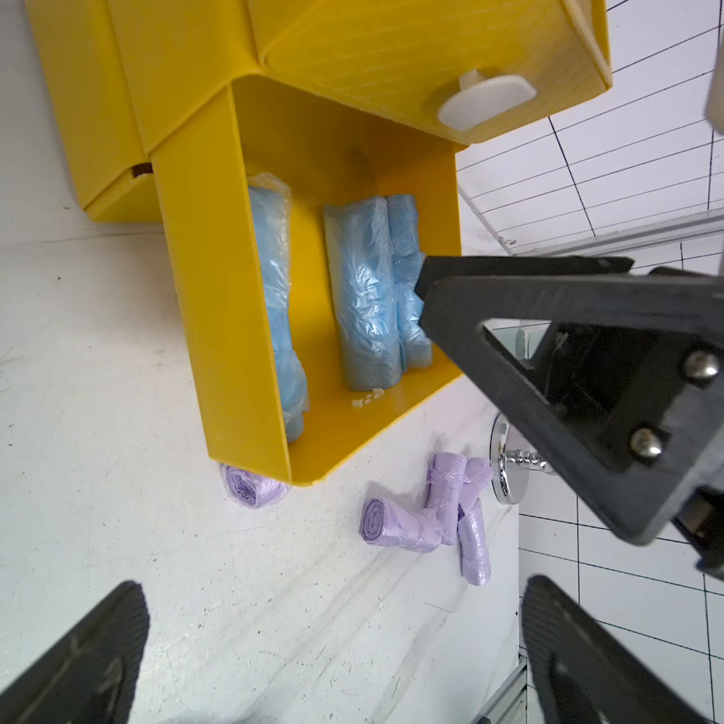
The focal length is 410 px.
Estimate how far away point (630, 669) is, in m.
0.07
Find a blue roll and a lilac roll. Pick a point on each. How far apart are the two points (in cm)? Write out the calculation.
Blue roll: at (359, 247), depth ≈ 24.1 cm
Lilac roll: at (391, 526), depth ≈ 38.0 cm
Difference across the image ≈ 21.1 cm
Depth difference = 38.0 - 24.1 = 13.9 cm
Total distance = √(difference across the image² + depth difference²) = √(21.1² + 13.9²) = 25.3 cm
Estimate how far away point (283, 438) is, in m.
0.15
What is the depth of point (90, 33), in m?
0.17
